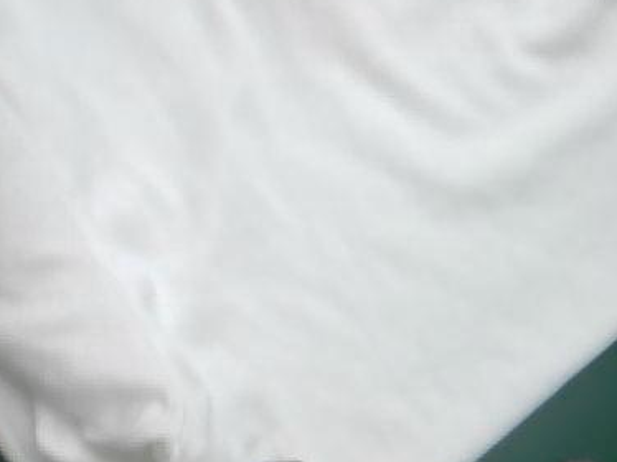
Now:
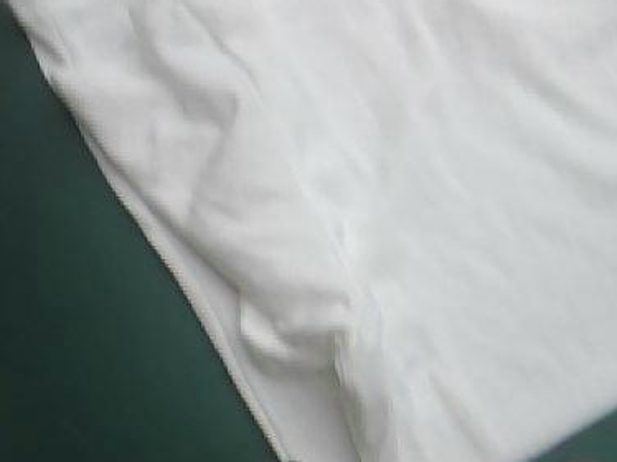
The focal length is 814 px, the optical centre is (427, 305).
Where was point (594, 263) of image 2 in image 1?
[441, 292]
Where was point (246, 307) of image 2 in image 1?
[41, 412]
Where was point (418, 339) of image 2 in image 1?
[255, 406]
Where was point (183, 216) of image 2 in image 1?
out of view
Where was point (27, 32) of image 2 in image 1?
out of view
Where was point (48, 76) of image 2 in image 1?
out of view
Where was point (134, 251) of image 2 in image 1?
out of view
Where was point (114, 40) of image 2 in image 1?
out of view
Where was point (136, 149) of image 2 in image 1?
out of view
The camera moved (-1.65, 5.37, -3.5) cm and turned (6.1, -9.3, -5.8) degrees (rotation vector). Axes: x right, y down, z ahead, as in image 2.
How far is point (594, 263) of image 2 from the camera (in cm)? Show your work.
Match in image 1: (441, 292)
Lens distortion: small
With the camera's turn undone = (441, 292) rotated by (-6.1, 9.3, 5.8) degrees = (572, 388)
Disparity in y = 388 - 263 = 125 px
Pixels from centre = 388 - 305 = 83 px
Depth = (focal length * move down - pixels from centre * move ahead) / disparity = (814 * 5.37 - 83 * (-3.5)) / 125 = (4371.18 - (-290.5)) / 125 = 4661.68 / 125 = 37.3 cm
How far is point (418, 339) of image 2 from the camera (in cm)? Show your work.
Match in image 1: (255, 406)
Lens distortion: small
With the camera's turn undone = (255, 406) rotated by (-6.1, 9.3, 5.8) degrees = (374, 481)
Disparity in y = 481 - 339 = 142 px
Pixels from centre = 481 - 305 = 176 px
Depth = (focal length * move down - pixels from centre * move ahead) / disparity = (814 * 5.37 - 176 * (-3.5)) / 142 = (4371.18 - (-616)) / 142 = 4987.18 / 142 = 35.1 cm
